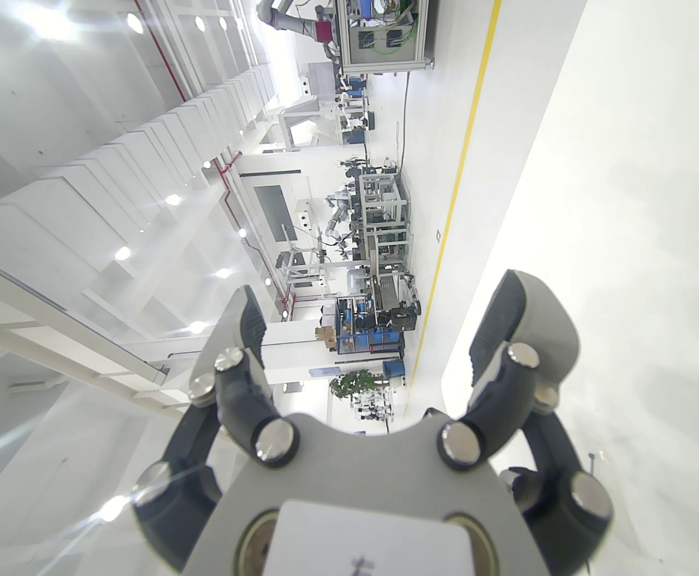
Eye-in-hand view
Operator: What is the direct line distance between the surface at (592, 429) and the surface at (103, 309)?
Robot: I'd say 890 cm.
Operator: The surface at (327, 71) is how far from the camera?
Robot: 881 cm.
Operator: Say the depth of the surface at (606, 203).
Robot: It's about 23 cm away.
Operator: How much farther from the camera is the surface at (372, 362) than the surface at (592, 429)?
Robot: That's about 606 cm.
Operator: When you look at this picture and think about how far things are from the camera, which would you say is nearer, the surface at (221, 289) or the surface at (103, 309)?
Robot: Looks like the surface at (103, 309).
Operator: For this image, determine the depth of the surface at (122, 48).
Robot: The camera is 643 cm from the surface at (122, 48).
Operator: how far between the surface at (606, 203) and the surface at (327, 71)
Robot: Just about 1130 cm.
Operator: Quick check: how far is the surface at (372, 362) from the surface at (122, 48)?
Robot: 1070 cm or so.
